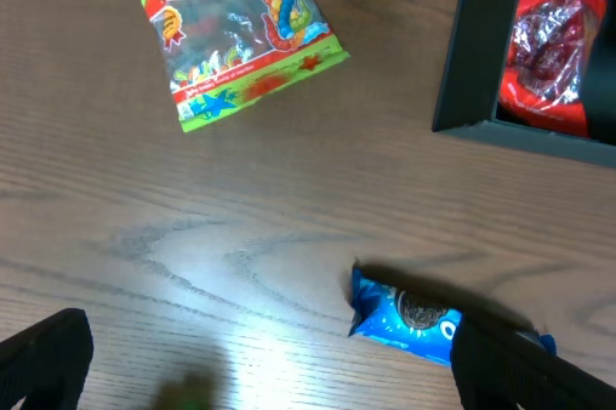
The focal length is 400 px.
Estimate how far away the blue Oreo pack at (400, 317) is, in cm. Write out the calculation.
Real size ≈ 4.4 cm
Endpoints: (391, 346), (409, 292)
Size in pixels = √((409 - 391)² + (346 - 292)²) = 57 px
Depth = focal length × real size / size in pixels = 400 × 4.4 / 57 = 30.9 cm
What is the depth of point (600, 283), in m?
0.34
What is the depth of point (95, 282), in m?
0.33
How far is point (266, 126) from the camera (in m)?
0.33
